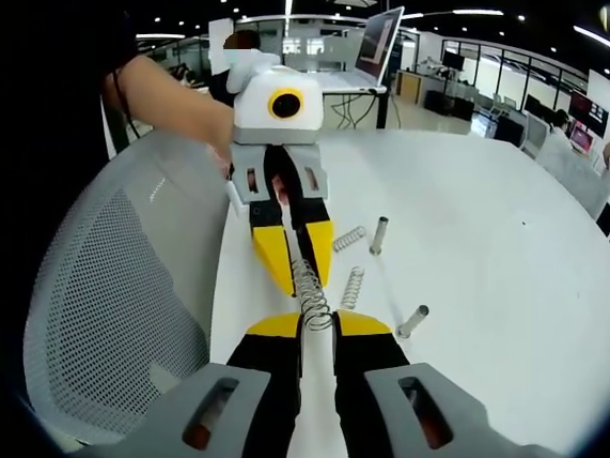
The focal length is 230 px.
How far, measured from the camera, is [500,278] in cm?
23.7

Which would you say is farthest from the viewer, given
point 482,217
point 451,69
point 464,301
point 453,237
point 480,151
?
point 451,69

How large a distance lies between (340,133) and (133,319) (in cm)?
64.0

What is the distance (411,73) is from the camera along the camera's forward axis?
3.714 m

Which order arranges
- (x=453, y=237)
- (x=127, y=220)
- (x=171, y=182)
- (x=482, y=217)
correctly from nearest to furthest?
1. (x=127, y=220)
2. (x=171, y=182)
3. (x=453, y=237)
4. (x=482, y=217)

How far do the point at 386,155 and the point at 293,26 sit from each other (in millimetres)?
5178

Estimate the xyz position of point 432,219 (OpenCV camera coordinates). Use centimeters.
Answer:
(21.1, -1.3, 33.5)

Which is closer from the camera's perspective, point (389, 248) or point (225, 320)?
point (225, 320)

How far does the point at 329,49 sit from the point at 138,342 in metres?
5.425

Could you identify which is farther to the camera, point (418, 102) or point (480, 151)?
point (418, 102)

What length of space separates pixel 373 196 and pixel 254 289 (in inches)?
10.01

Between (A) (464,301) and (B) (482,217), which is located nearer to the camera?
(A) (464,301)

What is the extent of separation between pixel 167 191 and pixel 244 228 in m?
0.127

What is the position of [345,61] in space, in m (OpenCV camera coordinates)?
(0.872, -3.633, 3.911)

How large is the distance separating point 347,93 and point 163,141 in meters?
0.440

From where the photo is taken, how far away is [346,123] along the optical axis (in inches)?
36.42

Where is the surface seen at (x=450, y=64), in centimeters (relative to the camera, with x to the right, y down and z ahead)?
(308.5, -342.9, 310.4)

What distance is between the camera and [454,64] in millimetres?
3049

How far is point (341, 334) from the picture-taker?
0.086m

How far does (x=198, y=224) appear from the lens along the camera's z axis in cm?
30.9

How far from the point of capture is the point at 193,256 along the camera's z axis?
27.9cm

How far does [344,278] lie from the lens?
26.6 centimetres

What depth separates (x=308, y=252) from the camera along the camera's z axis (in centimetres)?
17.2
